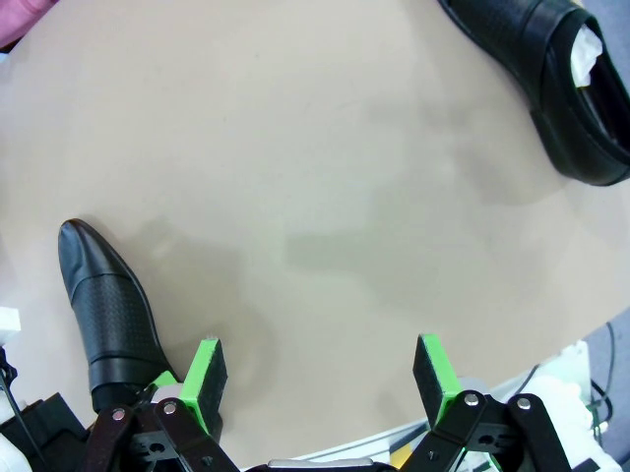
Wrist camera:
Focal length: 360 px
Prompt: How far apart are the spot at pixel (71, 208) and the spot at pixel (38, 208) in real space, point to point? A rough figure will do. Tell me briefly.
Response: Roughly 2 in in a straight line.

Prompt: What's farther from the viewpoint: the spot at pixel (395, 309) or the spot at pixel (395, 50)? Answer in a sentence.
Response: The spot at pixel (395, 309) is further away.

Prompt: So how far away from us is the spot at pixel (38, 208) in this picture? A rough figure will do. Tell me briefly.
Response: Maybe 13 in.

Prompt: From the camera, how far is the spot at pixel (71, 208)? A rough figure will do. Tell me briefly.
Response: 12 in.

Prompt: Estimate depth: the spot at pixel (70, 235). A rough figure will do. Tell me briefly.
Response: Depth: 12 in.

